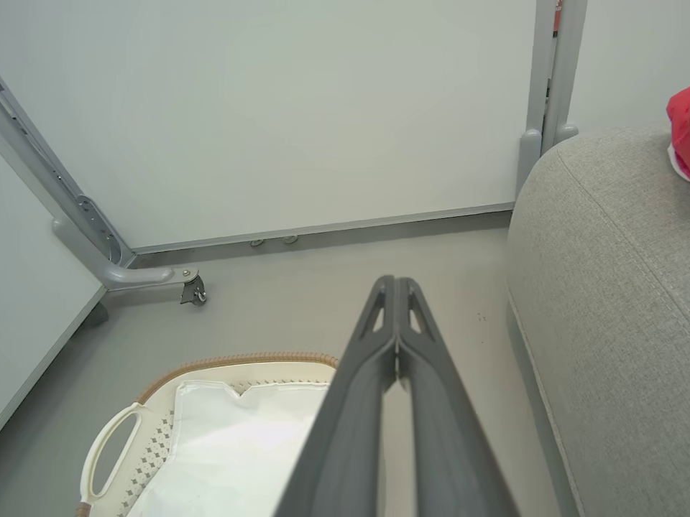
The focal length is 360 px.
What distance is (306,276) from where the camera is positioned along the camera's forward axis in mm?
829

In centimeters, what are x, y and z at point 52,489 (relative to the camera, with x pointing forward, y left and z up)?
(58.1, 46.5, -36.7)

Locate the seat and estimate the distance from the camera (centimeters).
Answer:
[678, 309], 20.6 centimeters

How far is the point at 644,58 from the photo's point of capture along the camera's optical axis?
0.54m

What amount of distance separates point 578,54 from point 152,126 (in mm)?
794

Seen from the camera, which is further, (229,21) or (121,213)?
(121,213)

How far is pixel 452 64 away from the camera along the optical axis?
0.59 metres

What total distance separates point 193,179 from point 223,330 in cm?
33.0

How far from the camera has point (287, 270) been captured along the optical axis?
2.831 ft

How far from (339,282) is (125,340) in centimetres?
48.1

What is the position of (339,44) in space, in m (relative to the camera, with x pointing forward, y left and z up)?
(0.591, 0.009, 0.360)

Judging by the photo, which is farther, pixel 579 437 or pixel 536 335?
pixel 536 335

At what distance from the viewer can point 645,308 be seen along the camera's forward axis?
225 millimetres

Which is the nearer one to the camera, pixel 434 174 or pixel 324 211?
pixel 434 174

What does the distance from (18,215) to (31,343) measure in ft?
0.76

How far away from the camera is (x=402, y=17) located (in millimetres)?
554

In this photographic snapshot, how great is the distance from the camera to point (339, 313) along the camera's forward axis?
2.351 ft

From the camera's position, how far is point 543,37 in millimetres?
546
